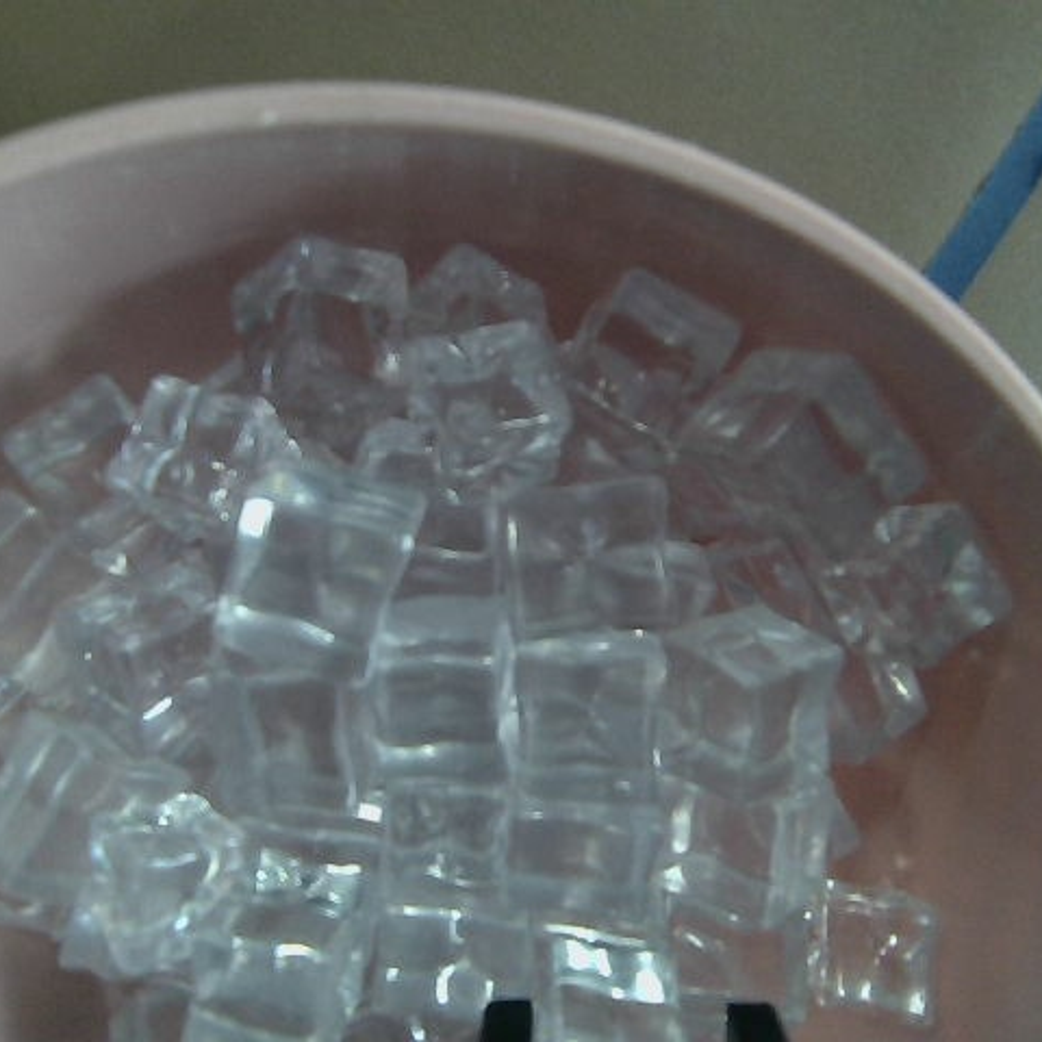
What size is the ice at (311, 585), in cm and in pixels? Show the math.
True span ≈ 3.0 cm
Opposite edges: (289, 668), (343, 471)
Span in pixels = √((343 − 289)² + (668 − 471)²) = 204 px
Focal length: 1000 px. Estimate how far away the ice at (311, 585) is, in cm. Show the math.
Depth = focal length × true span / span in pixels = 1000 × 3.0 / 204 = 14.7 cm
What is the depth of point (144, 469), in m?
0.142
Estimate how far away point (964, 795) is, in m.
0.164
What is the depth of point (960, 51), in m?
0.192
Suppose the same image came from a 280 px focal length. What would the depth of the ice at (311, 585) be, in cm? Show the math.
Depth = focal length × true span / span in pixels = 280 × 3.0 / 204 = 4.1 cm
